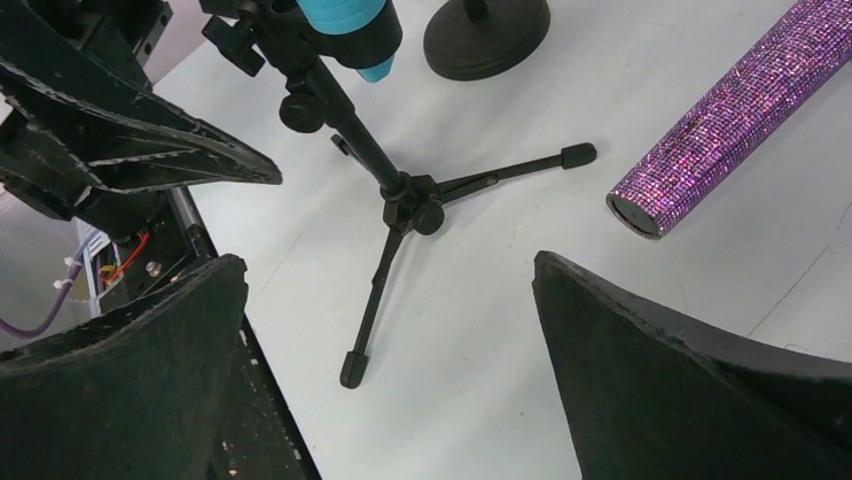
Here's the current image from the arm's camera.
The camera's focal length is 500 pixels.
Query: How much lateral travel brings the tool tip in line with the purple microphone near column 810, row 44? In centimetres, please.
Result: 22.2 to the right
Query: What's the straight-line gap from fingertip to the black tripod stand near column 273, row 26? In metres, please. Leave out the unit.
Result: 0.123
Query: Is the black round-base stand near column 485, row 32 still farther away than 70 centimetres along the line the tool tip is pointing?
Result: no
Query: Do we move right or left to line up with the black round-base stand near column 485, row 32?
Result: right
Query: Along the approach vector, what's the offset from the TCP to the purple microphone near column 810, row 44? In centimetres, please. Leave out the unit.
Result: 14.9
